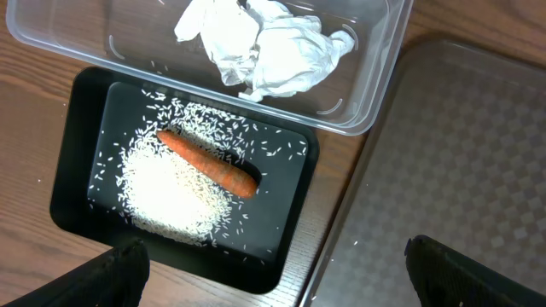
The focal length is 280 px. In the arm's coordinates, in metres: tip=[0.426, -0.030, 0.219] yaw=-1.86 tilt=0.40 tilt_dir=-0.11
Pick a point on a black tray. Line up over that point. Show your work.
Black tray: at (108, 101)
Spot straight below the gripper: (288, 170)
Offset right in the picture ≈ -0.219 m
Offset up in the picture ≈ 0.079 m
Picture right, in the arm's axes = (cos(yaw), sin(yaw)) = (cos(-1.86), sin(-1.86)) = (-0.285, -0.958)
Picture up, in the arm's axes = (-sin(yaw), cos(yaw)) = (0.958, -0.285)
Move = offset right × picture right + offset up × picture up = -0.219 × (-0.285, -0.958) + 0.079 × (0.958, -0.285) = (0.138, 0.187) m
New position = tip + move = (0.426, -0.030) + (0.138, 0.187) = (0.564, 0.157) m
Distance to move = √(0.138² + 0.187²) = 0.232 m
Already lined up (within 0.02 m)? 0.232 ≥ 0.02, so no
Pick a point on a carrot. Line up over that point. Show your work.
Carrot: at (226, 175)
Spot straight below the gripper: (288, 170)
Offset right in the picture ≈ -0.067 m
Offset up in the picture ≈ -0.003 m
Picture right, in the arm's axes = (cos(yaw), sin(yaw)) = (cos(-1.86), sin(-1.86)) = (-0.285, -0.958)
Picture up, in the arm's axes = (-sin(yaw), cos(yaw)) = (0.958, -0.285)
Move = offset right × picture right + offset up × picture up = -0.067 × (-0.285, -0.958) + (-0.003) × (0.958, -0.285) = (0.016, 0.065) m
New position = tip + move = (0.426, -0.030) + (0.016, 0.065) = (0.442, 0.035) m
Distance to move = √(0.016² + 0.065²) = 0.067 m
Already lined up (within 0.02 m)? 0.067 ≥ 0.02, so no
